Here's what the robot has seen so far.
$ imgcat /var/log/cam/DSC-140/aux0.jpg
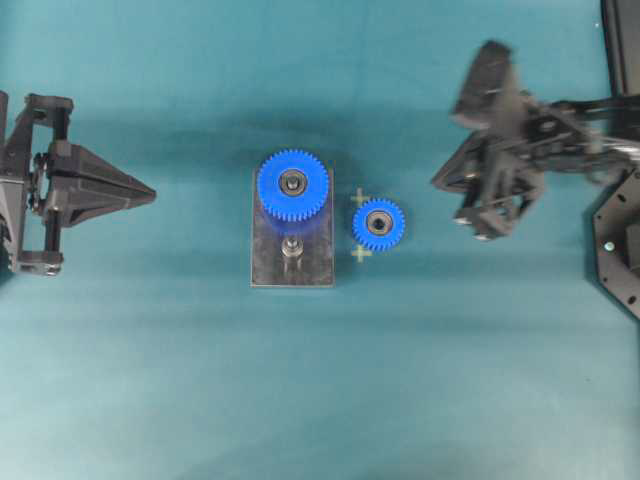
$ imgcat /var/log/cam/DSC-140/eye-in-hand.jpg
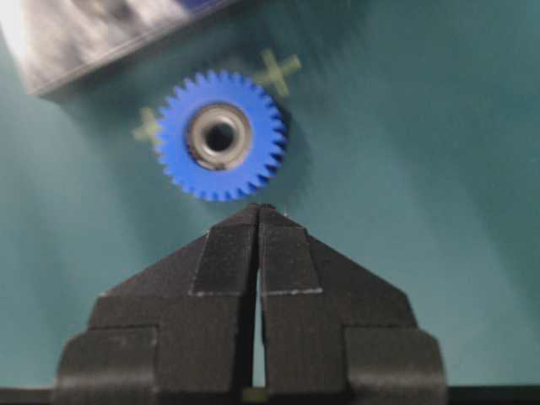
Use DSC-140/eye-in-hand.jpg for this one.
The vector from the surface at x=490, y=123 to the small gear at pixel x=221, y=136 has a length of 0.13 m.
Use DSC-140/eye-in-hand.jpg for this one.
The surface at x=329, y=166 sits 0.27 m from the camera.
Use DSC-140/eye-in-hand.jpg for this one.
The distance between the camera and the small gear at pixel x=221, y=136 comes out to 0.27 m.
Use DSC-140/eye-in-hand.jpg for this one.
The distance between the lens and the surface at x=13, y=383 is 0.31 m.
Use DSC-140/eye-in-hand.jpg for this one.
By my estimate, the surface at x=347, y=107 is 0.27 m from the camera.
